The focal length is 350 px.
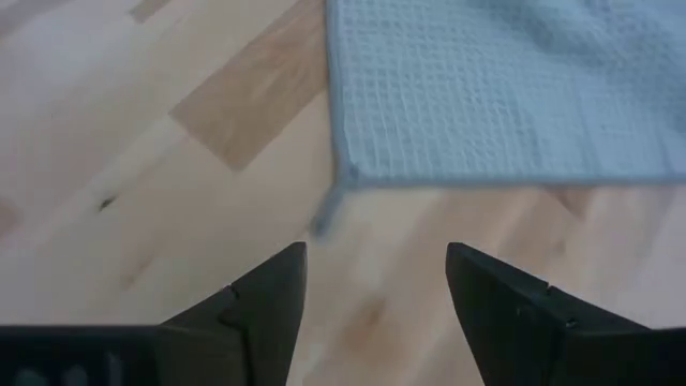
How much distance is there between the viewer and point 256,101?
18.1 centimetres

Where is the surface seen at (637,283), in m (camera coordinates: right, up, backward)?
(0.180, -0.055, -0.211)

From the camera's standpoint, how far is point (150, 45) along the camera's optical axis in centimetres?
17.5

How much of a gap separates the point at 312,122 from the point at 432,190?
76 mm

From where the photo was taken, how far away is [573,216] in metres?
0.211

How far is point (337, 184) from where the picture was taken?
7.14 inches

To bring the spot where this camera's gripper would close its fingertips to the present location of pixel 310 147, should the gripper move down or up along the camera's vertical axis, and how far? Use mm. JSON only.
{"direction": "up", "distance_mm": 43}

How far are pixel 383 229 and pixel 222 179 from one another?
85mm

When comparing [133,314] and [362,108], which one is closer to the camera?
[133,314]

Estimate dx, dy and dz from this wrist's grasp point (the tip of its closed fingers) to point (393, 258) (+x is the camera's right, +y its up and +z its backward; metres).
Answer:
(0.015, -0.015, -0.071)

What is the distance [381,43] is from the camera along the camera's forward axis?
0.667 ft

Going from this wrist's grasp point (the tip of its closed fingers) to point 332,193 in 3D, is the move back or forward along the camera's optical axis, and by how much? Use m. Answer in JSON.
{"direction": "forward", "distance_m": 0.071}

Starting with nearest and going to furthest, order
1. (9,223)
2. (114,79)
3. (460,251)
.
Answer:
(460,251), (9,223), (114,79)

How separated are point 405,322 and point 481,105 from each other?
5.32 inches

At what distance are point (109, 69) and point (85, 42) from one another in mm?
18

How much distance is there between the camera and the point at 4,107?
0.506 ft

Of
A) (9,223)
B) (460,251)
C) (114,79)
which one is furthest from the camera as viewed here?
(114,79)

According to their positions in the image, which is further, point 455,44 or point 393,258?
point 455,44

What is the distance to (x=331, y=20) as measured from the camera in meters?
0.200

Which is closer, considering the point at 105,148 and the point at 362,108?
the point at 105,148

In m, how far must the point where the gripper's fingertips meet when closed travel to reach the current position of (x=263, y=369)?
0.052

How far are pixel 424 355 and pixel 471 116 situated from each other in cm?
13.7

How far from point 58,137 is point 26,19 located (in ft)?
0.201

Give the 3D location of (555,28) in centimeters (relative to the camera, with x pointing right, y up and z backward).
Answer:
(13.9, 11.0, -22.6)

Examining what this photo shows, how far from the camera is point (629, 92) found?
240 mm

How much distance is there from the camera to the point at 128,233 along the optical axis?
0.509 ft

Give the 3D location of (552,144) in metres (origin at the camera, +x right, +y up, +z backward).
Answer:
(0.130, 0.032, -0.216)
